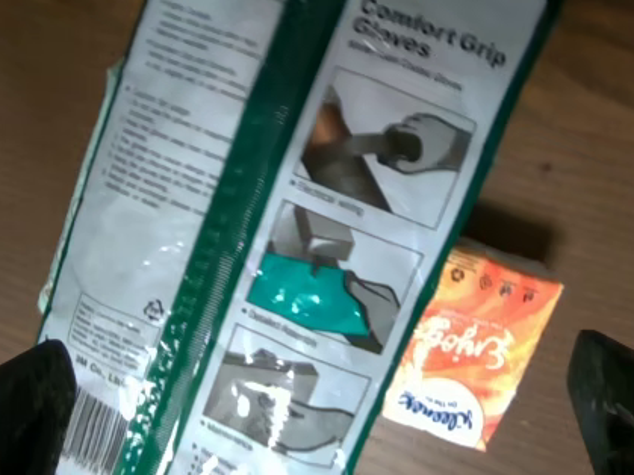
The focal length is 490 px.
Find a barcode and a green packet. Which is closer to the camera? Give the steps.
Barcode: pixel (99, 424), depth ≈ 19.0 cm
Green packet: pixel (313, 86), depth ≈ 16.5 cm
Comparison: 16.5 < 19.0
Answer: green packet
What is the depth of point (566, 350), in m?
0.199
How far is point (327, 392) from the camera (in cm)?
17.1
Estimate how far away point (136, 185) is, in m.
0.178
